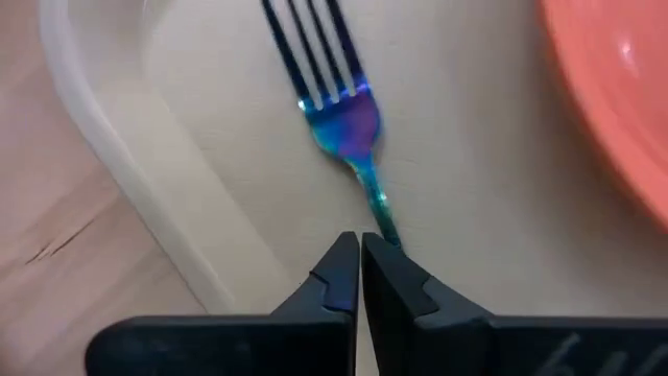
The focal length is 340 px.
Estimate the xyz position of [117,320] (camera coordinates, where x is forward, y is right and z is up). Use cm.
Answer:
(12.7, -8.3, -4.9)

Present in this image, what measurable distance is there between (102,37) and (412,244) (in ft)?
0.46

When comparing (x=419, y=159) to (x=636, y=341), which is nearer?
(x=636, y=341)

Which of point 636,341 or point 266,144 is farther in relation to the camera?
point 266,144

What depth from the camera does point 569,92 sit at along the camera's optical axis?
4.48 inches

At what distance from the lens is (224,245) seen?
12.2 centimetres

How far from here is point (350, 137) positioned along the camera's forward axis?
0.397ft

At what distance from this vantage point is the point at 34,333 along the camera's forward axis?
129 millimetres

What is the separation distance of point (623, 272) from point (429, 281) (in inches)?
3.70

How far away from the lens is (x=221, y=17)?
0.12 m

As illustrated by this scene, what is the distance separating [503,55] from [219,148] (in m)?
0.11

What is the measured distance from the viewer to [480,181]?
121 millimetres

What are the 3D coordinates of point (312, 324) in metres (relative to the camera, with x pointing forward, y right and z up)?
(0.036, -0.003, -0.014)

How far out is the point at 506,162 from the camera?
0.395ft

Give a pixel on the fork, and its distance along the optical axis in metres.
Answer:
(339, 124), 0.121 metres

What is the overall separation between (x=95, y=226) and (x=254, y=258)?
0.06m

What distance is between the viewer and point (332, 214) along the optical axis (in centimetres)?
12.3
